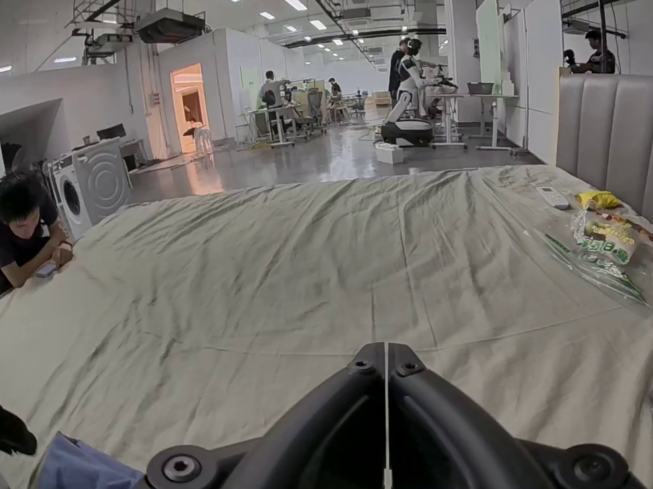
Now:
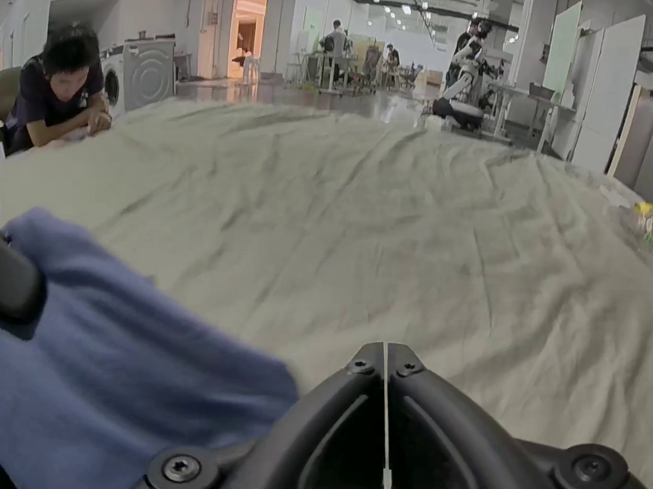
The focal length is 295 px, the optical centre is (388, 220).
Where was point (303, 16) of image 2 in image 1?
[239, 75]
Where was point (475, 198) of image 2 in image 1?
[383, 262]
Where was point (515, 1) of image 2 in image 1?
[437, 4]
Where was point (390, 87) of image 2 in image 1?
[341, 122]
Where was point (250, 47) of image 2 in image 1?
[198, 116]
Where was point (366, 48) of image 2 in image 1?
[307, 92]
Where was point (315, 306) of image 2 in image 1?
[227, 419]
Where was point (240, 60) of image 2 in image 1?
[191, 132]
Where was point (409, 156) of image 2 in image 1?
[326, 227]
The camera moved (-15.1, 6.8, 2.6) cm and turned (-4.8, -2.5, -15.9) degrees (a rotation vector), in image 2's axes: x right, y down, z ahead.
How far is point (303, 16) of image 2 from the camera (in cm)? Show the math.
Match in image 1: (239, 75)
Lens distortion: too large to triangulate
Depth: about 586.5 cm
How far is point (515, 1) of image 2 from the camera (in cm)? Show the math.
Match in image 1: (437, 4)
Lens distortion: too large to triangulate
Depth: about 536.0 cm
